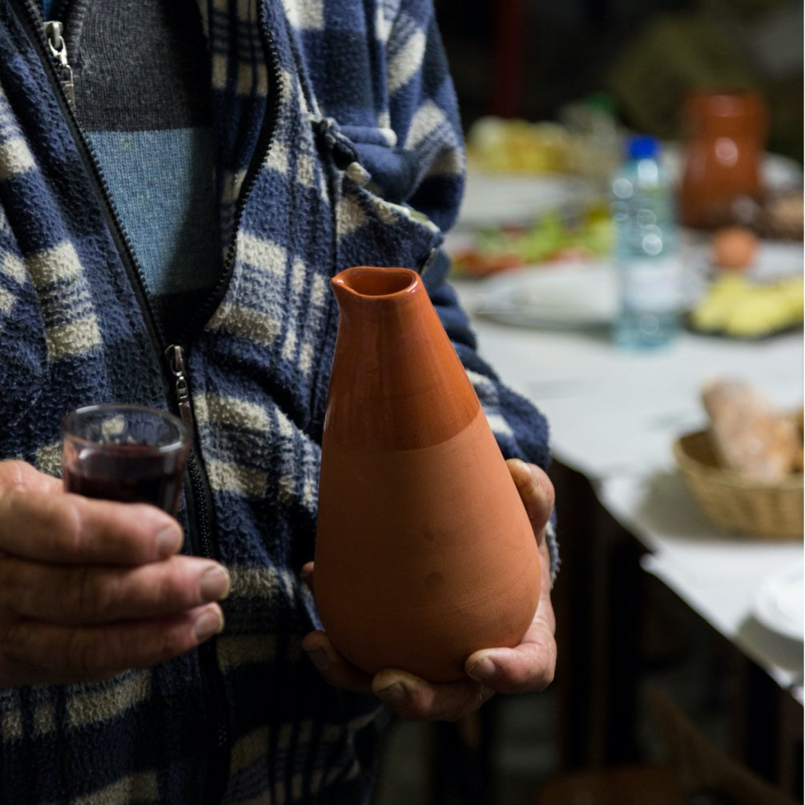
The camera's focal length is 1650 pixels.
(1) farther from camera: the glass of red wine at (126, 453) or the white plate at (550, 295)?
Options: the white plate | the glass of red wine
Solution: the white plate
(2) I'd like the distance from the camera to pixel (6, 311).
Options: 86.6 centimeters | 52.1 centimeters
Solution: 86.6 centimeters
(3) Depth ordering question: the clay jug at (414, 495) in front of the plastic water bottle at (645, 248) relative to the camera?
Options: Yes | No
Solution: Yes
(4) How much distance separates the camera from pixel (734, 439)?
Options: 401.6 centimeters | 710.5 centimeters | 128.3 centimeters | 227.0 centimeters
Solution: 128.3 centimeters
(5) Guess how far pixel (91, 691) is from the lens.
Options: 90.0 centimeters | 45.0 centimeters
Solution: 90.0 centimeters
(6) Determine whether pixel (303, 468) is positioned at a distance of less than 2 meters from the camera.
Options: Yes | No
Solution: Yes
